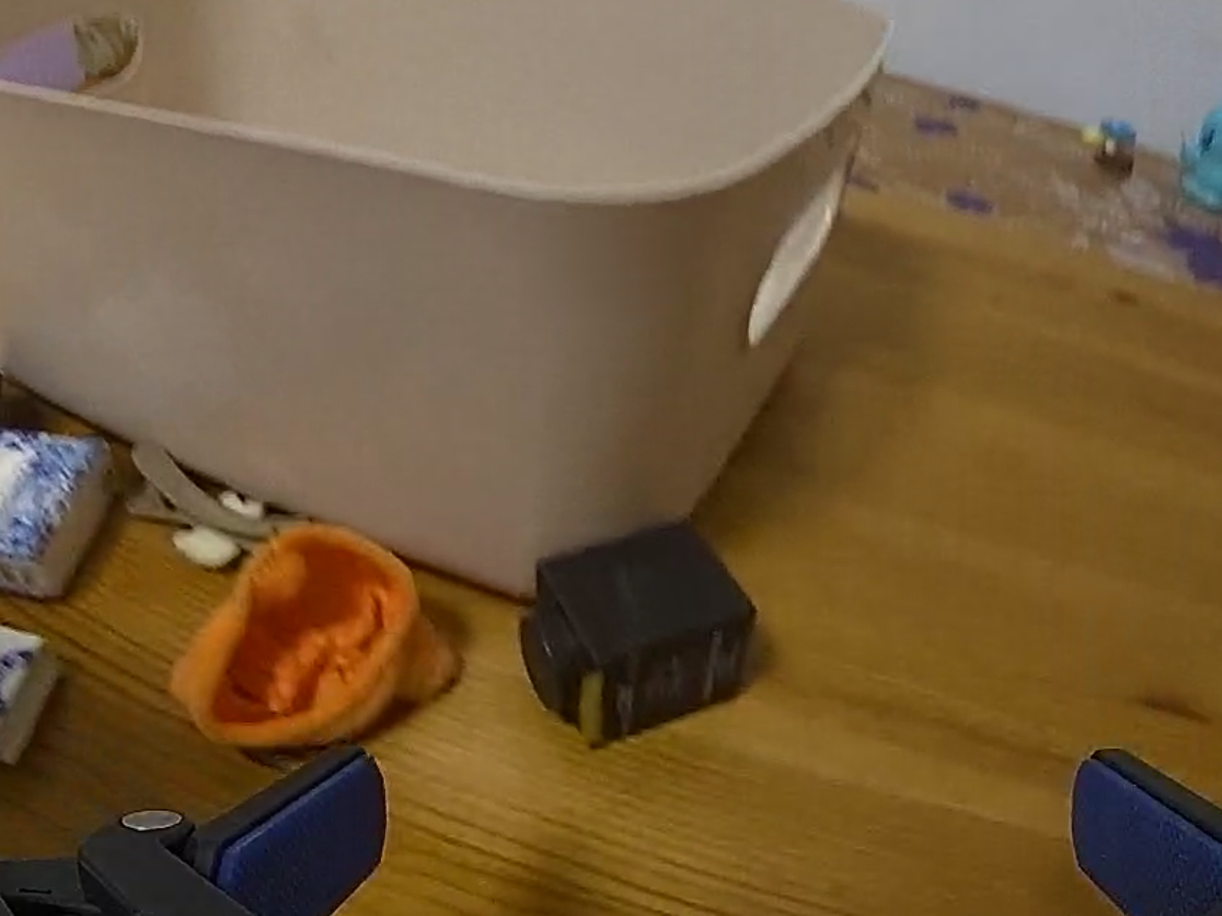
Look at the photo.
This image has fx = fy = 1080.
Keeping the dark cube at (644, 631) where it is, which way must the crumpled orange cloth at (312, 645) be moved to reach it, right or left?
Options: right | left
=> right
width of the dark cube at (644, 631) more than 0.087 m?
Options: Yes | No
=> No
